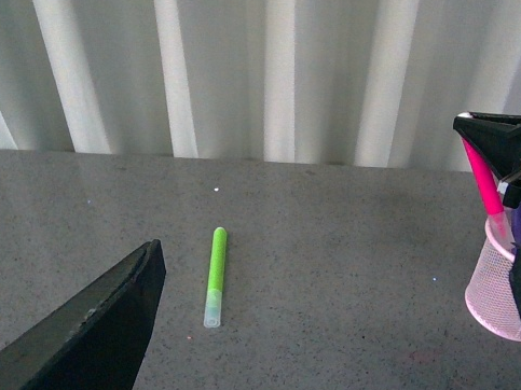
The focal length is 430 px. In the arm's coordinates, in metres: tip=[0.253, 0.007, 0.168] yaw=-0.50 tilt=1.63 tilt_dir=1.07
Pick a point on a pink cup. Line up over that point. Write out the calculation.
Pink cup: pixel (495, 292)
Where the gripper would land: below the picture
Offset right in the picture ≈ 0.187 m
Offset up in the picture ≈ 0.224 m
Picture right, in the arm's axes = (cos(yaw), sin(yaw)) = (cos(-0.50), sin(-0.50)) = (0.878, -0.479)
Picture up, in the arm's axes = (-sin(yaw), cos(yaw)) = (0.479, 0.878)
Move = offset right * picture right + offset up * picture up = 0.187 * (0.878, -0.479) + 0.224 * (0.479, 0.878) = (0.271, 0.107) m
Goal = tip + move = (0.253, 0.007) + (0.271, 0.107) = (0.524, 0.114) m
Length of the move = sqrt(0.271^2 + 0.107^2) = 0.291 m
Already lined up (within 0.02 m)? 0.291 >= 0.02, so no
